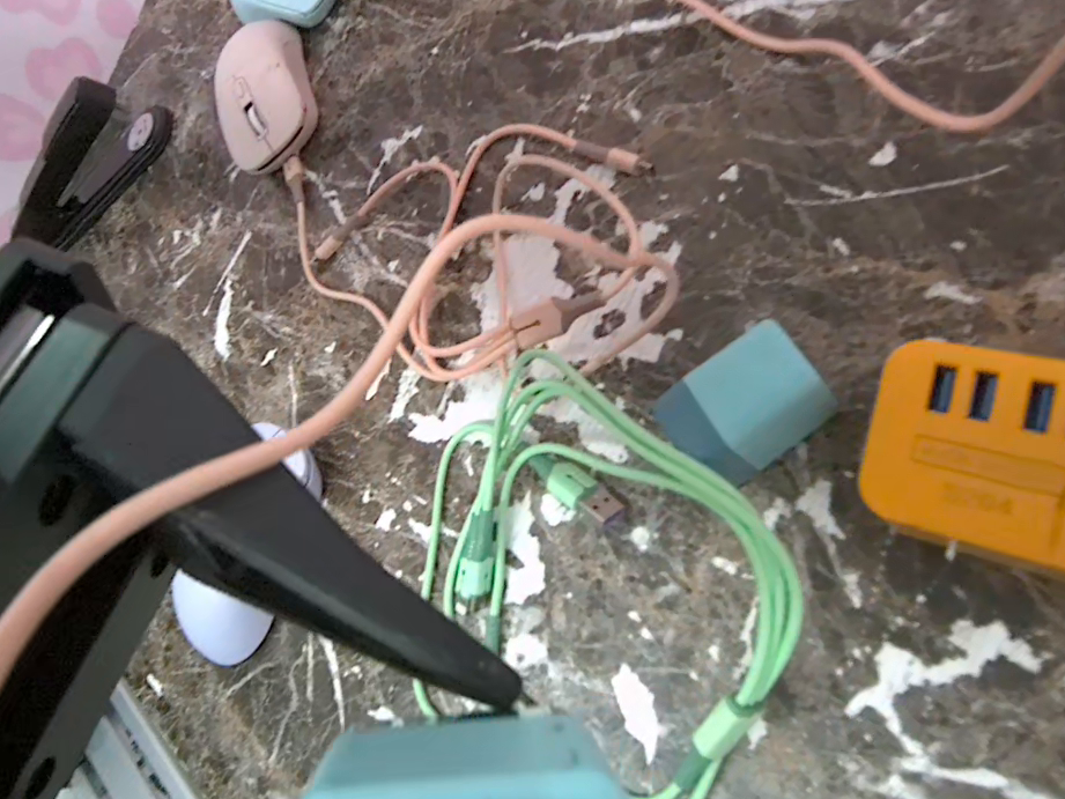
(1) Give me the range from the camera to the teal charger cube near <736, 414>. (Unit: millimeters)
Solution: I'd say 234 mm.
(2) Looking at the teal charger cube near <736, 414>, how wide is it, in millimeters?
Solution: I'd say 44 mm.
